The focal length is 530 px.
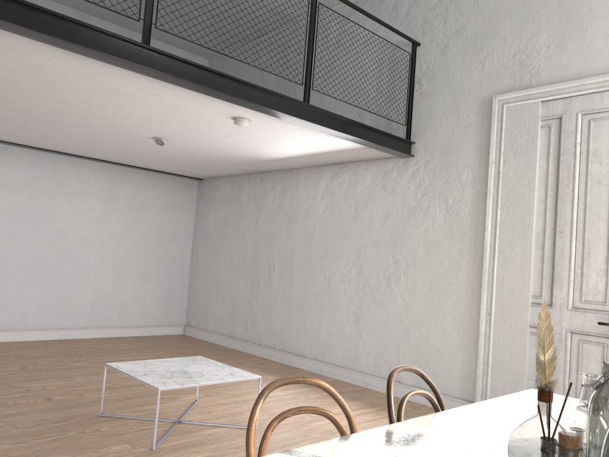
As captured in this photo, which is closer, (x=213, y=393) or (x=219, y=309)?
(x=213, y=393)

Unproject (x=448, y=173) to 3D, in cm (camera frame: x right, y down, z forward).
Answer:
(140, -58, 515)

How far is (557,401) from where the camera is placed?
7.19 ft

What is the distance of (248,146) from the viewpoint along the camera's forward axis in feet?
18.5

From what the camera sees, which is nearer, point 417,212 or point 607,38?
point 607,38

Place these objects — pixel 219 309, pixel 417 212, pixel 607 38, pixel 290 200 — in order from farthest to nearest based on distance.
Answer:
pixel 219 309
pixel 290 200
pixel 417 212
pixel 607 38

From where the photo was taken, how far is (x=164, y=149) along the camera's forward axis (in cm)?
614

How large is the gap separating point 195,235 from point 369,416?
473 cm

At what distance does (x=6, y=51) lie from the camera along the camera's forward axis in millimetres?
3347

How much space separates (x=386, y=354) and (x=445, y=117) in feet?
8.15

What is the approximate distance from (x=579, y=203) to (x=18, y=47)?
4228 millimetres

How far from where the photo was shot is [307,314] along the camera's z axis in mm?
6377

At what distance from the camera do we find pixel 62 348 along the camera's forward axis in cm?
641

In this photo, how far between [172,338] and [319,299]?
2.72 m

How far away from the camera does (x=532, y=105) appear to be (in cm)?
460

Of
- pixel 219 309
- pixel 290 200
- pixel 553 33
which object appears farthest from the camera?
pixel 219 309

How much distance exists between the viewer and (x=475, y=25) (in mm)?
5082

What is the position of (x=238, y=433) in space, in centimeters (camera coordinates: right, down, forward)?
(-48, 146, 383)

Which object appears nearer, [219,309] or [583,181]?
[583,181]

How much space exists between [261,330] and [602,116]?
15.1 feet

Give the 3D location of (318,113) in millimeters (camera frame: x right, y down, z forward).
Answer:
(121, -1027, 4548)

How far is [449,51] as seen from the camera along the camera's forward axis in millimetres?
5270

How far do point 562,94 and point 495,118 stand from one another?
1.94 feet
